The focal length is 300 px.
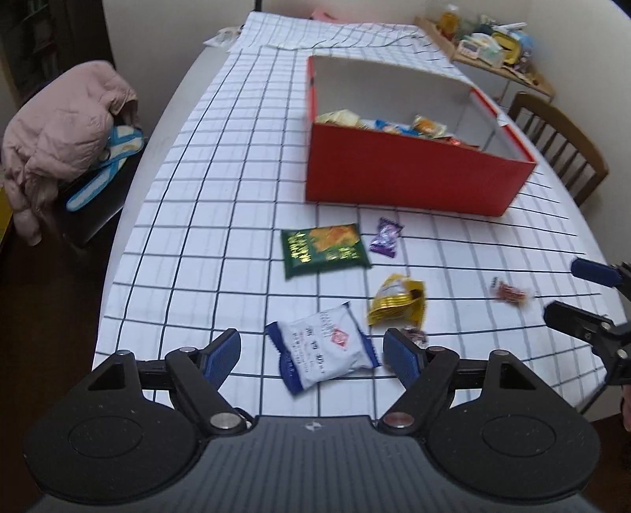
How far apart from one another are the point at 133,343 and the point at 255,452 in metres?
0.241

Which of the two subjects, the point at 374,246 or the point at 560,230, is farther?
the point at 560,230

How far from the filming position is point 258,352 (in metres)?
0.242

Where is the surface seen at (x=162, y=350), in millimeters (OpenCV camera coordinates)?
(-134, 79, 231)

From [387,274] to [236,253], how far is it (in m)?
0.155

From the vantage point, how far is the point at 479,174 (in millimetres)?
284

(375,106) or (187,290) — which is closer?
(187,290)

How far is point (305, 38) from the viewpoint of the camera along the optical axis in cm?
70.7

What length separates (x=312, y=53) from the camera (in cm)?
63.3

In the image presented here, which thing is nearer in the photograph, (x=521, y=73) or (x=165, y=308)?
(x=165, y=308)

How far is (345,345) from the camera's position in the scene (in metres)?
0.232

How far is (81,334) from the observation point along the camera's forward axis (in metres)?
0.850

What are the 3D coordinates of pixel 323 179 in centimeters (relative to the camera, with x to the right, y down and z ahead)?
(1.2, -8.7, 30.5)

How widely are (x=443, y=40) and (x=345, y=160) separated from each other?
35.76 inches

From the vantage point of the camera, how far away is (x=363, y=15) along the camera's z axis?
854mm

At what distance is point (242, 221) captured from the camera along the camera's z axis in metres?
0.315

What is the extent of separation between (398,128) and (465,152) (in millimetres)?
148
